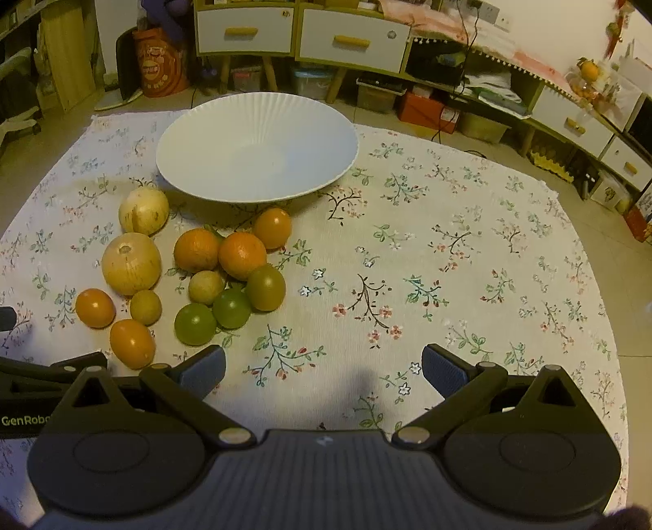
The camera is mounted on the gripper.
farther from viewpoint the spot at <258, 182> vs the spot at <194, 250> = The spot at <258, 182>.
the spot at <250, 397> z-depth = 18.3 cm.
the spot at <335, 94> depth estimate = 102.3 cm.
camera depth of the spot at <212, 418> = 6.1 cm.
